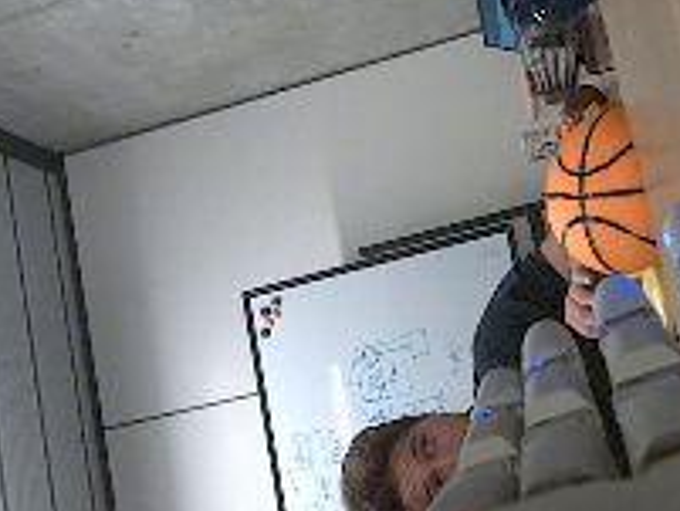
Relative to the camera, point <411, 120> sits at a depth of 2.37 m.
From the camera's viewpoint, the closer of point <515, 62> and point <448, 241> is point <448, 241>.
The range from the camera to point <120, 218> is 2.55 m.
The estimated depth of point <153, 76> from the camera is 2.26 m.
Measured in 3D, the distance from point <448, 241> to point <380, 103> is 0.60 m.
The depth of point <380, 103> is 2.40 m.
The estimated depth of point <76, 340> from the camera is 2.45 m.
